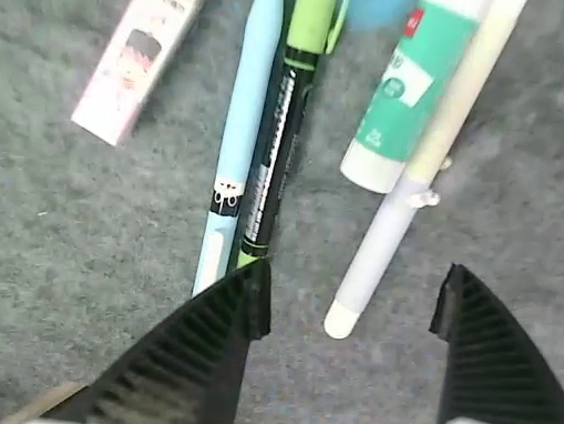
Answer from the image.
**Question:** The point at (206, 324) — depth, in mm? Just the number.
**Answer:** 107

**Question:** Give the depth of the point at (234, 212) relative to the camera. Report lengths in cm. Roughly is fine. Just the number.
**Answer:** 18

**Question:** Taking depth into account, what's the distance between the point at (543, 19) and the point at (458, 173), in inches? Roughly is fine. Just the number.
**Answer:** 2

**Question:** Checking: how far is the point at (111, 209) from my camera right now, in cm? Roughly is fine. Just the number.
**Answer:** 19

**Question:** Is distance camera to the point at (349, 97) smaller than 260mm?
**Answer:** yes

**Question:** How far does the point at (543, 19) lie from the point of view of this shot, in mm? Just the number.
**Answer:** 158

